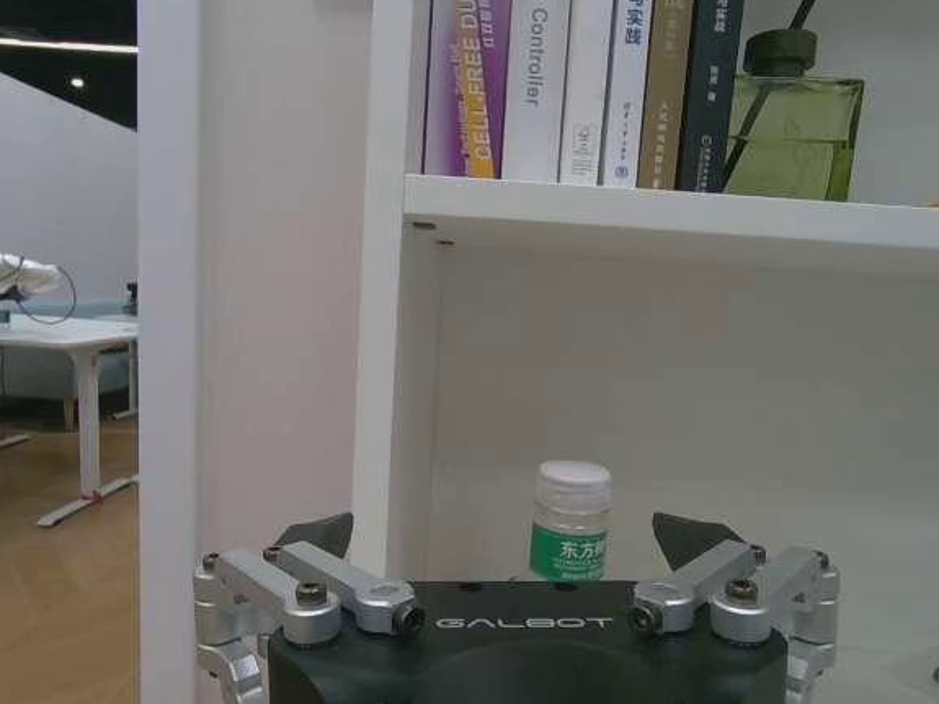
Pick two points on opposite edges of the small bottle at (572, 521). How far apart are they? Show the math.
True size ≈ 3.9 cm
Opposite edges: (534, 518), (607, 525)
Size in the image = √((607 - 534)² + (525 - 518)²) = 73 px
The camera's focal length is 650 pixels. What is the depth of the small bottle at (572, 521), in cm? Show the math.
Distance from the camera = focal length · true size / size in the image = 650 · 3.9 / 73 = 34.7 cm
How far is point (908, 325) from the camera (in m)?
0.525
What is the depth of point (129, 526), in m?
2.428
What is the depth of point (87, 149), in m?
4.175
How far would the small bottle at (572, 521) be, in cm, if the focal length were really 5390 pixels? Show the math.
Distance from the camera = focal length · true size / size in the image = 5390 · 3.9 / 73 = 288.0 cm
